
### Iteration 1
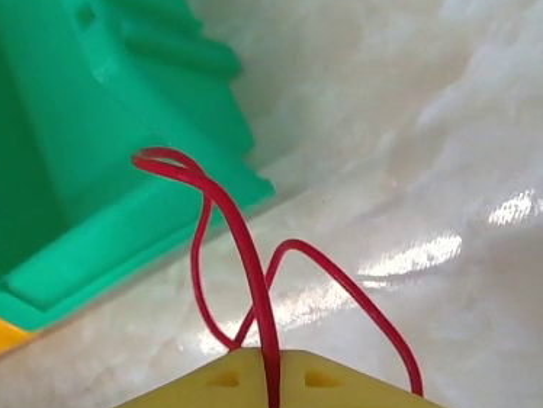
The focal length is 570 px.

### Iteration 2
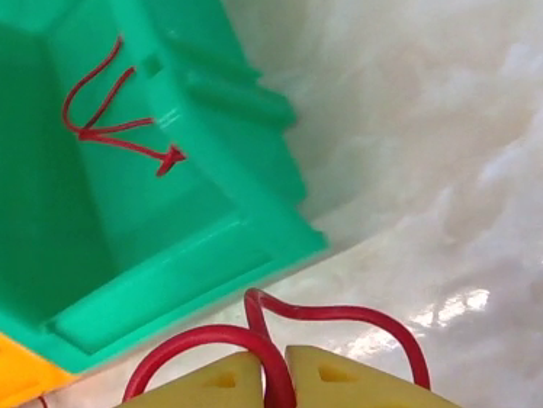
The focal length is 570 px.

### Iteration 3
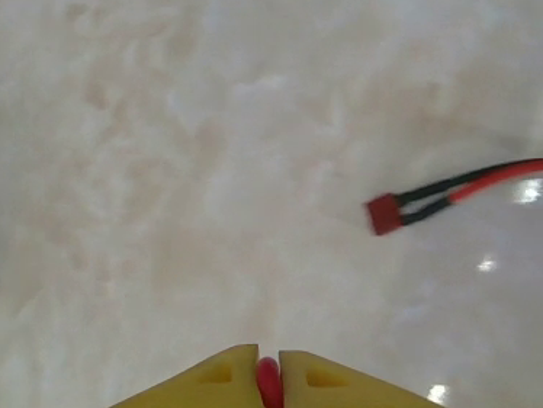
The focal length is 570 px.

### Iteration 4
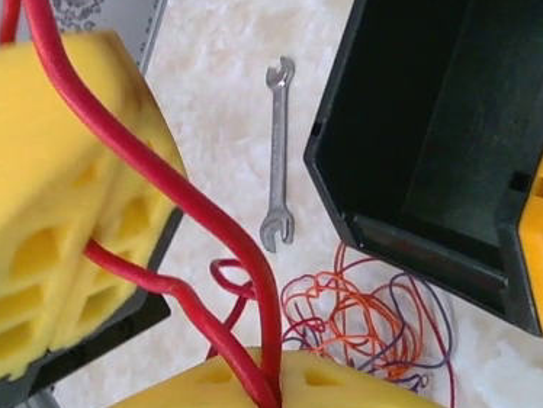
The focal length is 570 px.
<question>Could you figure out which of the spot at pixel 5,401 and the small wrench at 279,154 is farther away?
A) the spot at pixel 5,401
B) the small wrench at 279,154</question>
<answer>B) the small wrench at 279,154</answer>
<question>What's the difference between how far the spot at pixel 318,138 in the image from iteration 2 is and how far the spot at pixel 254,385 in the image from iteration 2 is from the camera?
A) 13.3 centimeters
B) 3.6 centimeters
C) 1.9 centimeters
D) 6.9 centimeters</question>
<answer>A) 13.3 centimeters</answer>
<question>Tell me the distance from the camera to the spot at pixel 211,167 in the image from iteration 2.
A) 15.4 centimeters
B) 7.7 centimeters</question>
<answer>A) 15.4 centimeters</answer>
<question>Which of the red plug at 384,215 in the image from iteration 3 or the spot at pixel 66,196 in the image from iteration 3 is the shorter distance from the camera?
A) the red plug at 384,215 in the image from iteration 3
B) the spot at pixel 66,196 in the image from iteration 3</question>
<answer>A) the red plug at 384,215 in the image from iteration 3</answer>
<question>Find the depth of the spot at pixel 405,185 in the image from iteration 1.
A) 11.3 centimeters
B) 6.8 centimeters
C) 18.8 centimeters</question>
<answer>C) 18.8 centimeters</answer>
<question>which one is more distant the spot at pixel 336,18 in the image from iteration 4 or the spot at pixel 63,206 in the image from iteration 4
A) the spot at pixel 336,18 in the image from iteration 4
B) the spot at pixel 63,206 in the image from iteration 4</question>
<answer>A) the spot at pixel 336,18 in the image from iteration 4</answer>
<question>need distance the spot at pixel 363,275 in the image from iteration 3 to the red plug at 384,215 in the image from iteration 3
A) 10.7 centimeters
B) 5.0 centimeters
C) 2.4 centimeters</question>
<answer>C) 2.4 centimeters</answer>
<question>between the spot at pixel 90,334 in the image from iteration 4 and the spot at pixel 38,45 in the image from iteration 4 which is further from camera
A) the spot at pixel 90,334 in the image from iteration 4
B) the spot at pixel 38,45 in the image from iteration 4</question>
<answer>A) the spot at pixel 90,334 in the image from iteration 4</answer>
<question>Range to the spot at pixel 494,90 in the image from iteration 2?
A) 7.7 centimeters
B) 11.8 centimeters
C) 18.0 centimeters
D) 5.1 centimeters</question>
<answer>C) 18.0 centimeters</answer>
